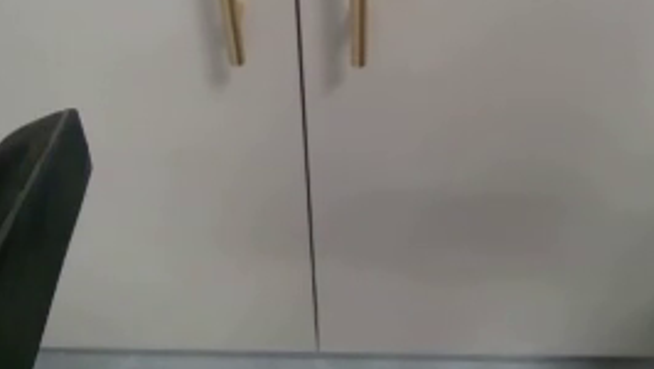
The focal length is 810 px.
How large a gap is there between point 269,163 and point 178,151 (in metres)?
0.075

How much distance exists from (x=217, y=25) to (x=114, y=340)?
0.491m

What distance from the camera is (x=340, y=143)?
64.0cm

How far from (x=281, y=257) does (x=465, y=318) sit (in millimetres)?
232

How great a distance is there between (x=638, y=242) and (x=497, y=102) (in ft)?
0.833

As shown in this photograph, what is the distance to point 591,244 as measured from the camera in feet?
2.471

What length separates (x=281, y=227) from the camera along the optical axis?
0.732 m

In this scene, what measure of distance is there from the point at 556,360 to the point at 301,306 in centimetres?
40.2

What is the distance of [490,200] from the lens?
698 millimetres

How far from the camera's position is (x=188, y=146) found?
642 millimetres

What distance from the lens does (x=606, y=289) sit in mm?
817

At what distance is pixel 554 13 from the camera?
0.534 m

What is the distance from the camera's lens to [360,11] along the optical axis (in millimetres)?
502

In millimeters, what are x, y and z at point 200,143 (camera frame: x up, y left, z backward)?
(33, 103, -639)

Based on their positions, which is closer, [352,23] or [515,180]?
[352,23]

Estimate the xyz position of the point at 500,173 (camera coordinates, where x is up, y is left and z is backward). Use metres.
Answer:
(0.010, -0.146, -0.671)

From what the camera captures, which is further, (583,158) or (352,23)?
(583,158)

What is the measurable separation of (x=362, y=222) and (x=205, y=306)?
221 mm

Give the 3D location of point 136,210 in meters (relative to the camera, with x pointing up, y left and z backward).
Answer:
(-0.023, 0.171, -0.710)

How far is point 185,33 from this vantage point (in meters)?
0.548
